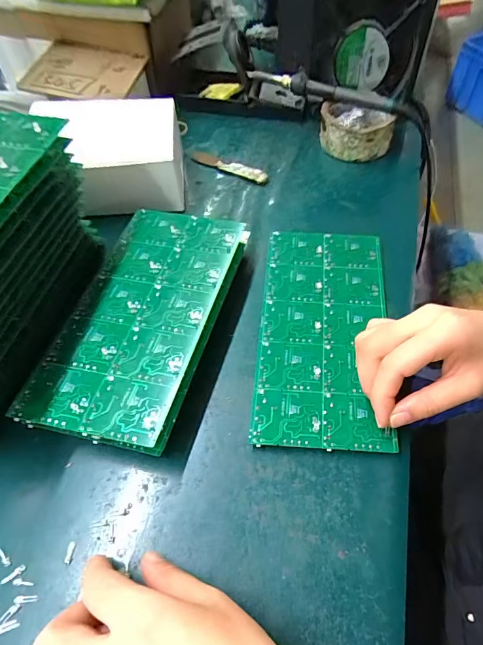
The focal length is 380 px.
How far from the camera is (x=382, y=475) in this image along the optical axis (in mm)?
238

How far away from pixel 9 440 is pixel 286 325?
0.228 metres

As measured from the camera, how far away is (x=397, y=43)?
0.488 metres

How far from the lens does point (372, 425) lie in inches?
10.11

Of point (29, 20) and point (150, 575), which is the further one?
point (29, 20)

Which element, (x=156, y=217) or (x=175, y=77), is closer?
(x=156, y=217)

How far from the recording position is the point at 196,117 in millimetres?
581

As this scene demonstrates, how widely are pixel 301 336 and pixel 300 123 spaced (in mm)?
361

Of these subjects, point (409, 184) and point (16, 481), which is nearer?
point (16, 481)

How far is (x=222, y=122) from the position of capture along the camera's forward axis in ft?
1.871

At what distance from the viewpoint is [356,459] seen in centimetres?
24.8

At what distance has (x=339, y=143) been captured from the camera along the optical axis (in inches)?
19.12

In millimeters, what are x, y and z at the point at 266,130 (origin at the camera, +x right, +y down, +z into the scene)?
(37, -230, 550)

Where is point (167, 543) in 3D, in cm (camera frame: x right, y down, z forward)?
(-4.8, 14.4, 22.4)

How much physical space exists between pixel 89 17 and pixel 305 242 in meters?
0.388

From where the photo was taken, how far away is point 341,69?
0.520 meters

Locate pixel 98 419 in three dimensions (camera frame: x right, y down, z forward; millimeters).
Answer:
(-94, 68, 253)

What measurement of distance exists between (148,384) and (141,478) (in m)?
0.066

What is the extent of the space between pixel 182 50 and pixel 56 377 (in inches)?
18.41

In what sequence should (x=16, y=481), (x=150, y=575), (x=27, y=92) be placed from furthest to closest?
(x=27, y=92) → (x=16, y=481) → (x=150, y=575)

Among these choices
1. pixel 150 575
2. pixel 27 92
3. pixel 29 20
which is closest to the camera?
pixel 150 575

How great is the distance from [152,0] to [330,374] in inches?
19.60

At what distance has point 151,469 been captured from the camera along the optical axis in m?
0.257
